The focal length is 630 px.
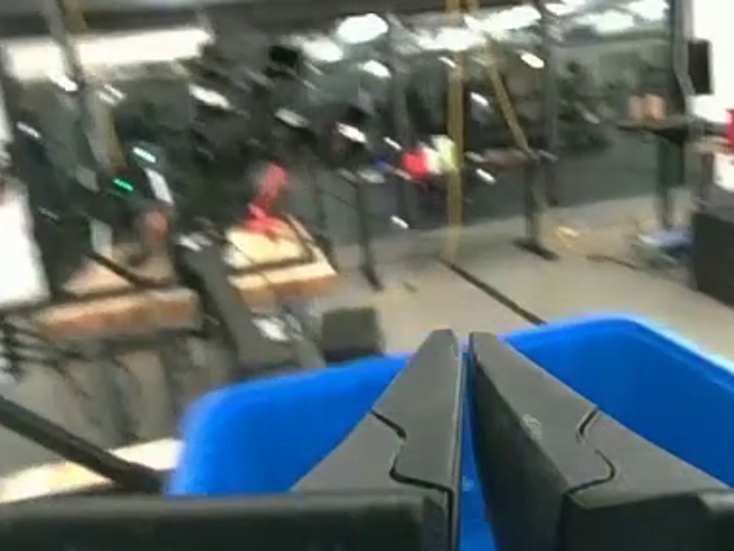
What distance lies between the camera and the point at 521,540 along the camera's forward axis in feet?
0.25

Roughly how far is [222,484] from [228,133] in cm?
29.9

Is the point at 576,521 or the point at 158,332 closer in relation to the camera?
the point at 576,521

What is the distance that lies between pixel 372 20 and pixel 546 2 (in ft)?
4.55

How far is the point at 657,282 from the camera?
3963mm

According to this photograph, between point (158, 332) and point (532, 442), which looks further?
point (158, 332)

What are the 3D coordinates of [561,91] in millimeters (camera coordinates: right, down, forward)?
(1569, -1483, 4893)

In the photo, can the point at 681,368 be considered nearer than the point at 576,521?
No

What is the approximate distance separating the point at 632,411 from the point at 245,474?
38.0 centimetres

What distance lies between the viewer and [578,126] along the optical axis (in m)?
4.98

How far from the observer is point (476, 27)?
470.3 centimetres

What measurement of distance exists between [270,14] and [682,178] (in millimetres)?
3238

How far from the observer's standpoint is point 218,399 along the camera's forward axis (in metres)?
0.57

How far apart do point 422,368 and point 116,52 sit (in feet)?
15.94

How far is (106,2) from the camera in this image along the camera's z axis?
4.29 meters

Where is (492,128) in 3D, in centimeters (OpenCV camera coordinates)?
(99.6, -117.0, 487.9)

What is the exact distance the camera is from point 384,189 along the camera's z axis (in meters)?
4.86

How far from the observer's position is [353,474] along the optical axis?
62mm

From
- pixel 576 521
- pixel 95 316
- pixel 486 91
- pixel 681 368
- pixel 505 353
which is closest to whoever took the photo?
pixel 576 521

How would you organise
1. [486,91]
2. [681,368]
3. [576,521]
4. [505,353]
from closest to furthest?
[576,521], [505,353], [681,368], [486,91]

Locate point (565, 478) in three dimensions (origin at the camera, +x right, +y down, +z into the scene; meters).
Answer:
(0.019, 0.020, 0.061)

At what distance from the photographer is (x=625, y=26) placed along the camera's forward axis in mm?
4846
